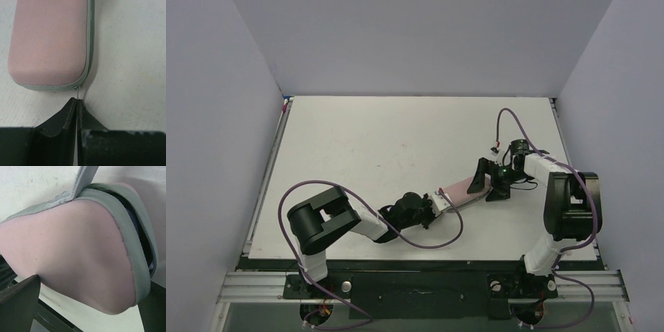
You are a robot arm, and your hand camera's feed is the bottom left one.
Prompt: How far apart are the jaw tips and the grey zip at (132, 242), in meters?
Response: 0.074 m

